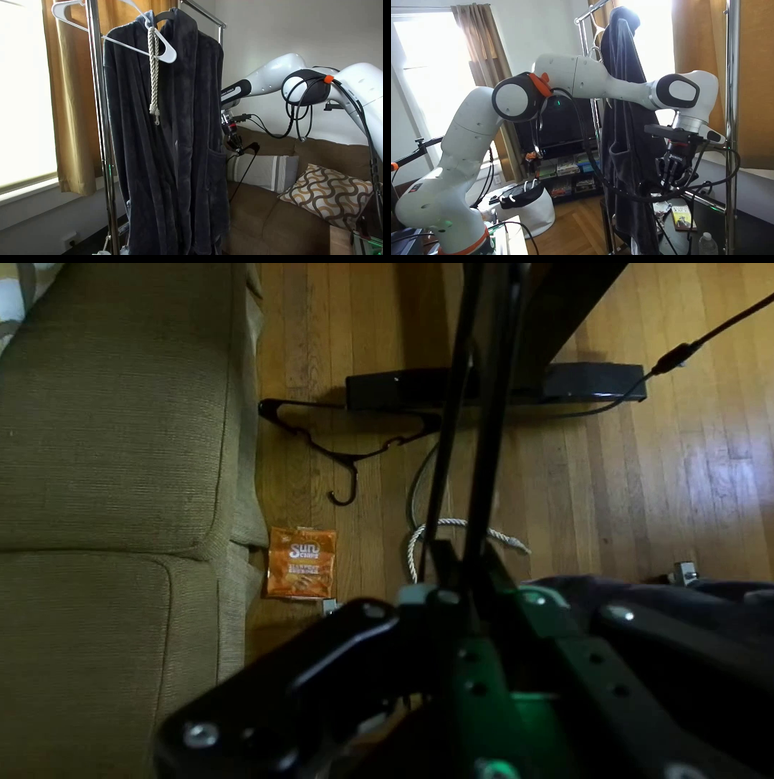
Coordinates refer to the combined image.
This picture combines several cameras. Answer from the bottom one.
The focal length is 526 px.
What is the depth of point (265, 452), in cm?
121.9
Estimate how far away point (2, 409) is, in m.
0.69
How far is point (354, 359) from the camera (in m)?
1.24
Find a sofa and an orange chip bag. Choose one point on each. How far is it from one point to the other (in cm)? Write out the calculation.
Sofa: pixel (80, 478), depth ≈ 68.5 cm
Orange chip bag: pixel (301, 563), depth ≈ 115.9 cm
Offset in the image plane ≈ 27.6 cm
Depth offset = 115.9 - 68.5 = 47.4 cm
Straight-line distance = sqrt(offset in the image plane^2 + depth offset^2) = sqrt(27.6^2 + 47.4^2) = 54.8 cm
